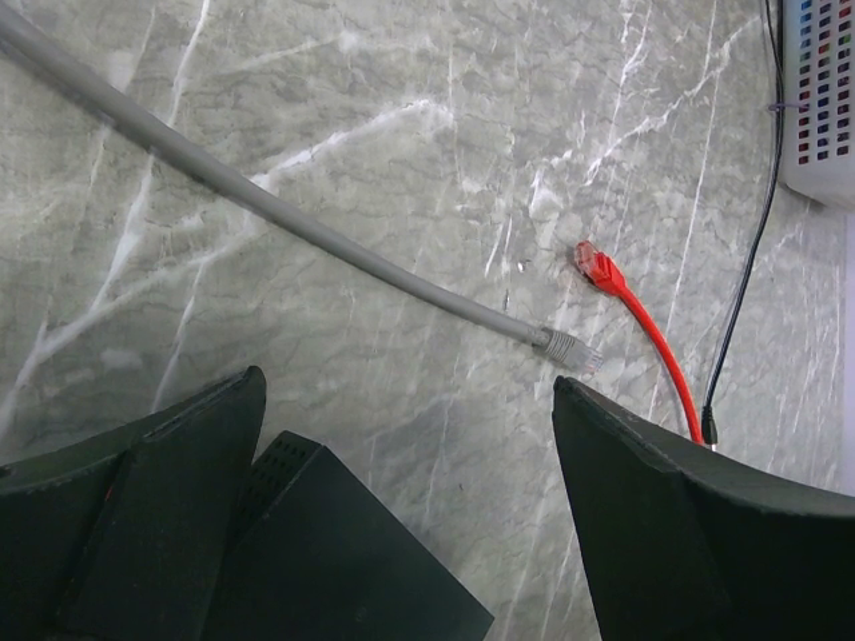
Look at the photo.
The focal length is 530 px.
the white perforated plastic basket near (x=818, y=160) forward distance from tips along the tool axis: 0.284 m
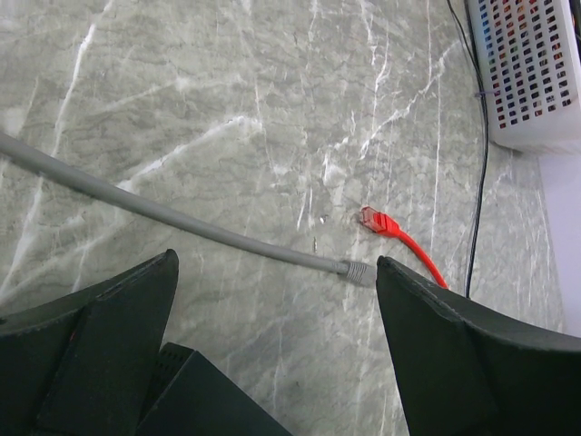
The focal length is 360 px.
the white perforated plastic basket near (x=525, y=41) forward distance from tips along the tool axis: 0.343 m
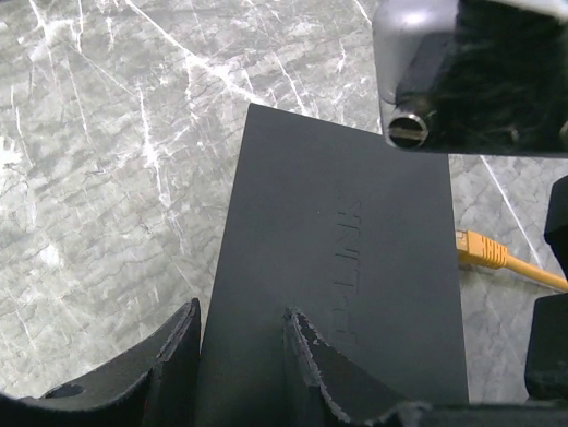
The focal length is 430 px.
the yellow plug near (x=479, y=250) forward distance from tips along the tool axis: 0.047 m
